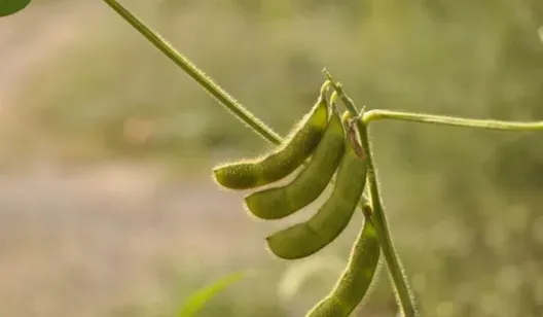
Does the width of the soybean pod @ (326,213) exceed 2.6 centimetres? no
